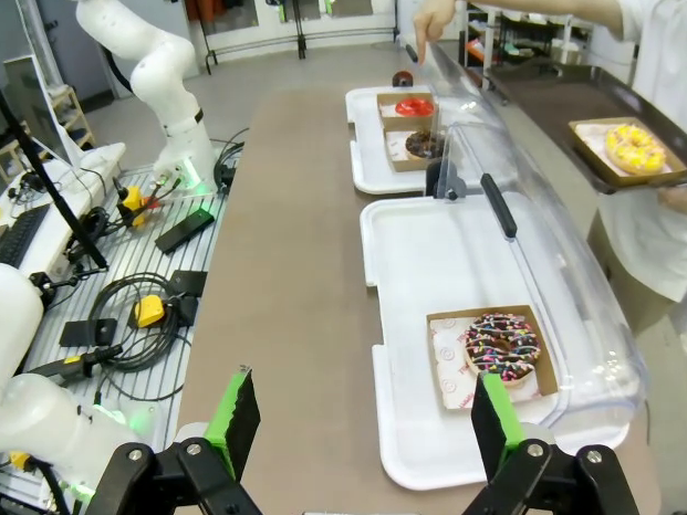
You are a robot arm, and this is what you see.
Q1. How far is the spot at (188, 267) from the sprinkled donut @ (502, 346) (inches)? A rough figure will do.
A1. 27

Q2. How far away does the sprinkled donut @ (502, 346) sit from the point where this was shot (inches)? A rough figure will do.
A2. 18

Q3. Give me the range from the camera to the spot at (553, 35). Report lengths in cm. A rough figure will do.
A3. 270

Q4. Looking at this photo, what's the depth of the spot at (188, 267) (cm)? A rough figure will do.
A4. 85

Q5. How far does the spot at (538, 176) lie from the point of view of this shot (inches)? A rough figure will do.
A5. 17

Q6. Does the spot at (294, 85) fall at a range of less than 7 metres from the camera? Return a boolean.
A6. true

